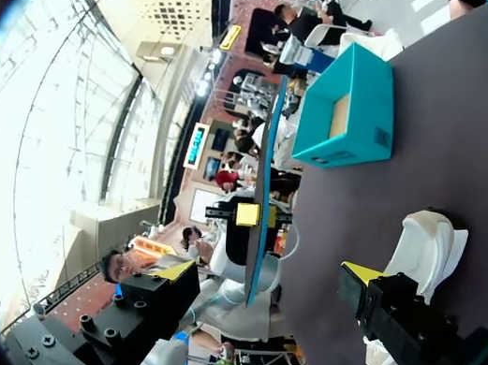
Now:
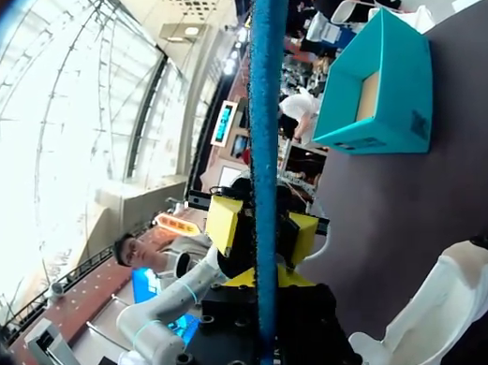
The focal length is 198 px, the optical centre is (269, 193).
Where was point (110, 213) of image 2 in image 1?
[86, 236]
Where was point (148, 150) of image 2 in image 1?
[121, 171]
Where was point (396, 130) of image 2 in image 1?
[363, 142]
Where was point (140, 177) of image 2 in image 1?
[114, 199]
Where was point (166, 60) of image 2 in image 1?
[140, 79]
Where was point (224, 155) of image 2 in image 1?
[196, 178]
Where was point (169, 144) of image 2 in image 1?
[142, 166]
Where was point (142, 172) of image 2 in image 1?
[115, 194]
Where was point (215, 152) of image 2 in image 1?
[188, 174]
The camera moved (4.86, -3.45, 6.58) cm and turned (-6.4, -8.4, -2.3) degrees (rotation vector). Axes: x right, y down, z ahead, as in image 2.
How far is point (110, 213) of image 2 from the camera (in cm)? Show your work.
In image 1: (86, 236)
Lens distortion: too large to triangulate
Depth ≈ 416.8 cm
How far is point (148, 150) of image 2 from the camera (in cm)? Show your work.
In image 1: (121, 171)
Lens distortion: too large to triangulate
Depth ≈ 557.7 cm
